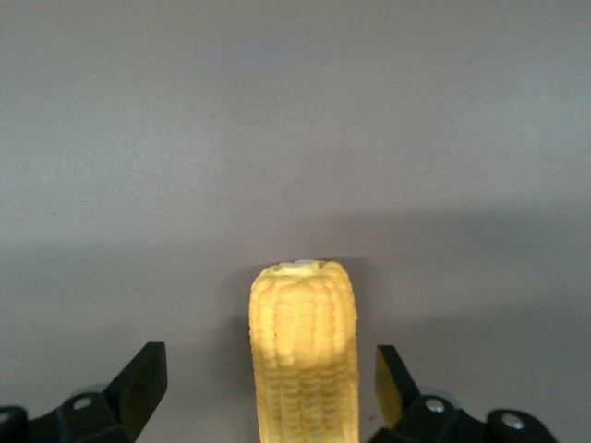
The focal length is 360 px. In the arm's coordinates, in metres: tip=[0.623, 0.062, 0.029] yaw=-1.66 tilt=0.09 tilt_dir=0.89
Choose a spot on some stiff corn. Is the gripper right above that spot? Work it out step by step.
Stiff corn: pixel (304, 354)
Where the gripper would land: (274, 352)
Error right in the image ≈ 0.015 m
Error up in the image ≈ 0.004 m
Image right, in the arm's axes = (cos(yaw), sin(yaw)) = (cos(-1.66), sin(-1.66)) = (-0.089, -0.996)
Image up, in the arm's axes = (-sin(yaw), cos(yaw)) = (0.996, -0.089)
Move = error right × image right + error up × image up = 0.015 × (-0.089, -0.996) + 0.004 × (0.996, -0.089) = (0.003, -0.015) m
Goal = tip + move = (0.623, 0.062) + (0.003, -0.015) = (0.626, 0.047) m
Length of the move = √(0.003² + (-0.015)²) = 0.015 m
Lined up (within 0.02 m)? 0.015 < 0.02, so yes
